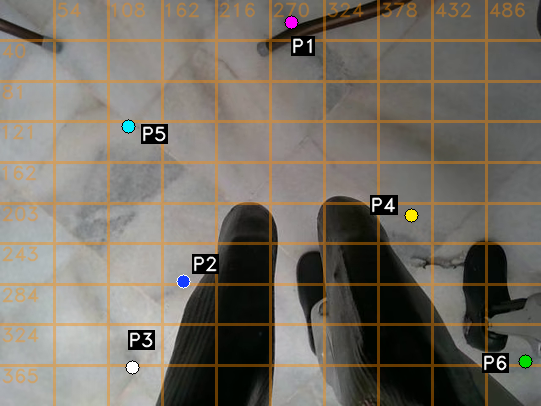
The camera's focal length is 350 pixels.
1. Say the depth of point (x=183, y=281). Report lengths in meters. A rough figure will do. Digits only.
0.67
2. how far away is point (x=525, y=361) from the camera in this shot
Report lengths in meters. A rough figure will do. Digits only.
0.64
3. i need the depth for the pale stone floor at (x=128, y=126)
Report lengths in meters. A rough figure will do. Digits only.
0.68
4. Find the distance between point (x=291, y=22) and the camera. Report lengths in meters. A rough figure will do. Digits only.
0.66
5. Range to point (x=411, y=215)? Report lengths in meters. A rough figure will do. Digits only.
0.64
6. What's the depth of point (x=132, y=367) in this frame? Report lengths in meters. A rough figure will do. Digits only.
0.68
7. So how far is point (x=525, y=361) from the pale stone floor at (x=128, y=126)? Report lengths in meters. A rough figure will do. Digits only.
0.88
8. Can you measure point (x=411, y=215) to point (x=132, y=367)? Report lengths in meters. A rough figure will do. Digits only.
0.62
